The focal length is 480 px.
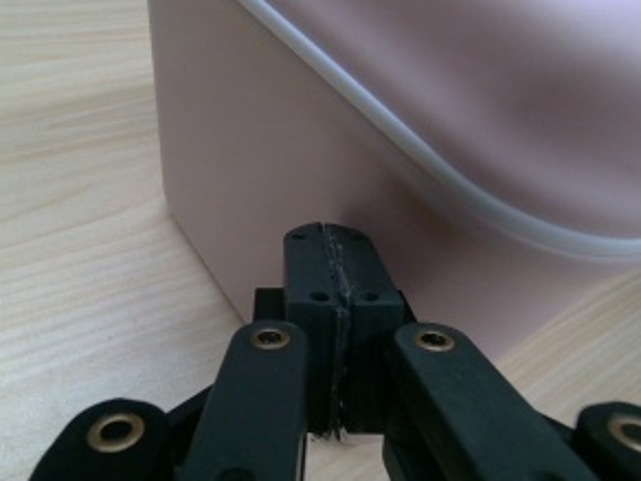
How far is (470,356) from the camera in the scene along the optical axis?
7.1 cm

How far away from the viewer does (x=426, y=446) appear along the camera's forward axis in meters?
0.07

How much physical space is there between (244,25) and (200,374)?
128 millimetres

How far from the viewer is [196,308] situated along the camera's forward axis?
7.55 inches

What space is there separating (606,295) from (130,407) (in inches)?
9.82

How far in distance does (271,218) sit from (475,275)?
0.07 m

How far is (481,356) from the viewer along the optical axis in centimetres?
7.1

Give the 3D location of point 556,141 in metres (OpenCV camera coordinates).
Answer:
(0.033, -0.014, 0.069)

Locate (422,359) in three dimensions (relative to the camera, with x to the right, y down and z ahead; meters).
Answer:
(0.015, 0.017, 0.070)

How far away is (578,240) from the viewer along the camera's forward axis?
2.93 inches

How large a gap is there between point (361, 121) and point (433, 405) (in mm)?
47

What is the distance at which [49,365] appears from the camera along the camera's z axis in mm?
164

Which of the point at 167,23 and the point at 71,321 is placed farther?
the point at 71,321

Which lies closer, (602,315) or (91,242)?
(91,242)

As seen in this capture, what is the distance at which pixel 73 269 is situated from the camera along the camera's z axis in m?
0.19

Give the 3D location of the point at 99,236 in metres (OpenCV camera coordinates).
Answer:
(-0.098, -0.002, 0.202)

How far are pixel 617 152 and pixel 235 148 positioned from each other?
9.5 centimetres

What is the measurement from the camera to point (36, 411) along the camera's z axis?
0.15 metres

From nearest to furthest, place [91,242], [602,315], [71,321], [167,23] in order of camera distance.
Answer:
[167,23], [71,321], [91,242], [602,315]

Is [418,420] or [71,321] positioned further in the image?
[71,321]

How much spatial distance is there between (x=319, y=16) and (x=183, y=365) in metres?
0.14

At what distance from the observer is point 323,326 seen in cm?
8.0

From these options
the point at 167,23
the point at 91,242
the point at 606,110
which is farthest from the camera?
the point at 91,242
